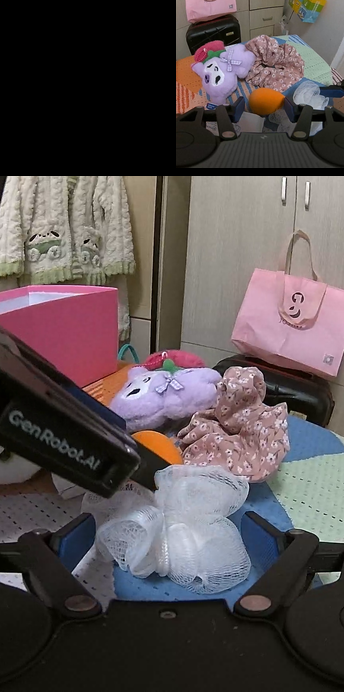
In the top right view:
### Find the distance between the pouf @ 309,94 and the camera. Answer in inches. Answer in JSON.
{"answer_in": 6.1}

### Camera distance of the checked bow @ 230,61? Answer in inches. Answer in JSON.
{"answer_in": 7.2}

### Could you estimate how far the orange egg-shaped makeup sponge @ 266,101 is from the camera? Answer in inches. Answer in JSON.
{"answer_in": 6.0}

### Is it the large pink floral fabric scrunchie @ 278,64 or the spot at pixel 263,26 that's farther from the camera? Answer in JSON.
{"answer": "spot at pixel 263,26"}

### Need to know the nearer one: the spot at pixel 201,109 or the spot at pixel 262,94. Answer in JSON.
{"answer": "spot at pixel 201,109"}

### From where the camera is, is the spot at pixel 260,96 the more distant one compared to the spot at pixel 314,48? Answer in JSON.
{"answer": false}

